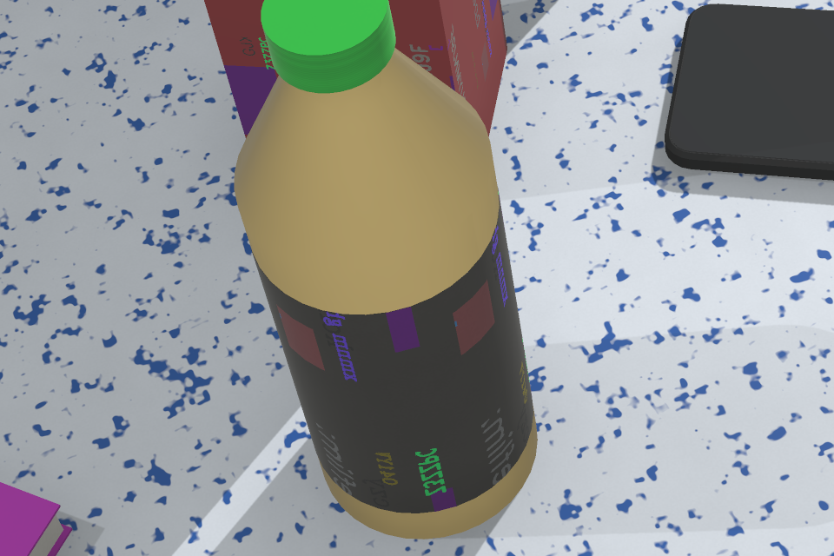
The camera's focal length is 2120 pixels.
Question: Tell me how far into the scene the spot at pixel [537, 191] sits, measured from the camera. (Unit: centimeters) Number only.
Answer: 69.5

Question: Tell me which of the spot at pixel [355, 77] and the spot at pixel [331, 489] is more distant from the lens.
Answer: spot at pixel [331, 489]

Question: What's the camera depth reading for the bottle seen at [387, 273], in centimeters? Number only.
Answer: 52.0

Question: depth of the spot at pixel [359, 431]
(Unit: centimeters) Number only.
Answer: 57.9

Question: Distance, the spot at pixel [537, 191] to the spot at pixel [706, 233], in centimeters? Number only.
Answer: 5.8

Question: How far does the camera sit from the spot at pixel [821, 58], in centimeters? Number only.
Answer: 70.2

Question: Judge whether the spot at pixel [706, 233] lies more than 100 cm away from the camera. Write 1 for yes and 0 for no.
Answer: 0

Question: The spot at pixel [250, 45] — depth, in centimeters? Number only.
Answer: 65.2

